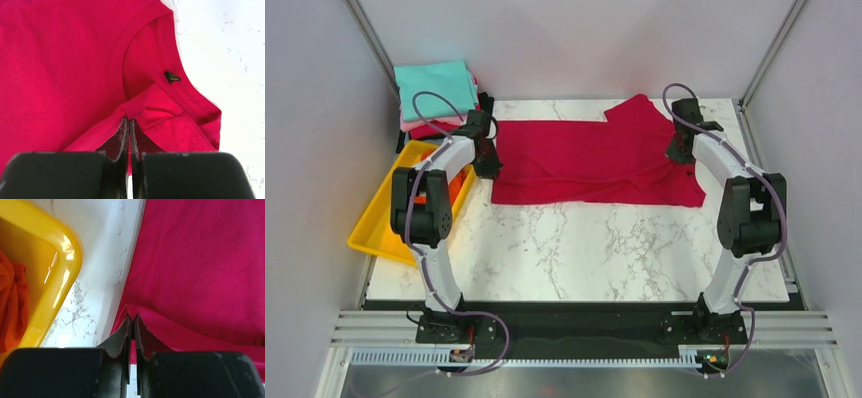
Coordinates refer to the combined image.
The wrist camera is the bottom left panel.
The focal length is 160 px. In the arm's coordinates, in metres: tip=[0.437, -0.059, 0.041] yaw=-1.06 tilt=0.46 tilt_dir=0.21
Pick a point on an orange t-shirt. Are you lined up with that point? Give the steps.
Orange t-shirt: at (12, 307)
Spot straight below the gripper: (131, 311)
Error right in the image ≈ -0.092 m
Error up in the image ≈ 0.024 m
Image right, in the arm's axes = (cos(yaw), sin(yaw)) = (cos(-1.06), sin(-1.06)) = (0.489, -0.872)
Image up, in the arm's axes = (-sin(yaw), cos(yaw)) = (0.872, 0.489)
Move = error right × image right + error up × image up = -0.092 × (0.489, -0.872) + 0.024 × (0.872, 0.489) = (-0.024, 0.092) m
New position = tip + move = (0.437, -0.059) + (-0.024, 0.092) = (0.413, 0.033) m
Distance to move = √((-0.024)² + 0.092²) = 0.095 m
Lined up (within 0.02 m)? 0.095 ≥ 0.02, so no
